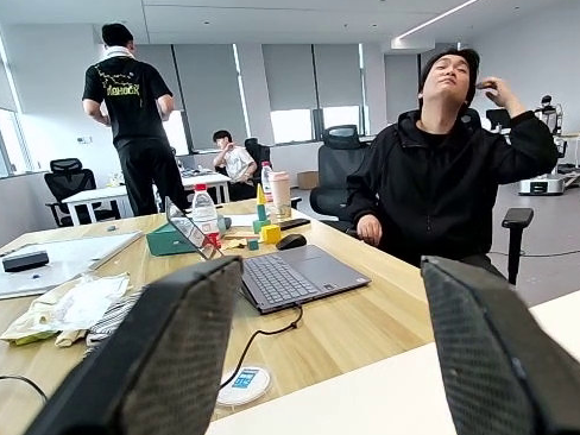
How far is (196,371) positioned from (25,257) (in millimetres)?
1317

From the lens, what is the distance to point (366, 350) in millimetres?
517

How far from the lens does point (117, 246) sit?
49.91 inches

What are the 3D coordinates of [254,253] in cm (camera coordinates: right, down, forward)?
(-9.9, 10.6, 104.4)

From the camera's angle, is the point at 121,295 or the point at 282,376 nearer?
the point at 282,376

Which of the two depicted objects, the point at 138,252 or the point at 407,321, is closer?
the point at 407,321

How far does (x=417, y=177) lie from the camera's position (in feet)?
3.909

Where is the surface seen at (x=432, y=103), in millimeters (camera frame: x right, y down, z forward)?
(454, -362, 1131)

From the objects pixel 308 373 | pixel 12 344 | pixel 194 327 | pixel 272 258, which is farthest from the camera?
pixel 272 258

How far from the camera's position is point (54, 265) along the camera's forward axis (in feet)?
3.738

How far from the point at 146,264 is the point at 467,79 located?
110.7cm

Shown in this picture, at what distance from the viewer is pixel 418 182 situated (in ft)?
3.911

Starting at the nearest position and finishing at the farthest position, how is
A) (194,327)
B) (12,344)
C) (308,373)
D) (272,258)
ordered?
1. (194,327)
2. (308,373)
3. (12,344)
4. (272,258)

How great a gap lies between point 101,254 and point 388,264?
2.929 ft

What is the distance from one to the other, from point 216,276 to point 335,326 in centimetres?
54.4

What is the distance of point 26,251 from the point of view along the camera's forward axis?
137.8cm

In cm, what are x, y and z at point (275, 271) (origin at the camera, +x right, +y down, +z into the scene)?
(-3.4, 12.9, 84.8)

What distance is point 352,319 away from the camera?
60.8cm

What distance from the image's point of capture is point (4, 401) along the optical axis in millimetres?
525

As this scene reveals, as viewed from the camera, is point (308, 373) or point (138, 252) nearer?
point (308, 373)

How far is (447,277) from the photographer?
7.8 cm

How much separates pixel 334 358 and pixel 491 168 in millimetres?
927

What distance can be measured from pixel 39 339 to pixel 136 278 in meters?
0.266
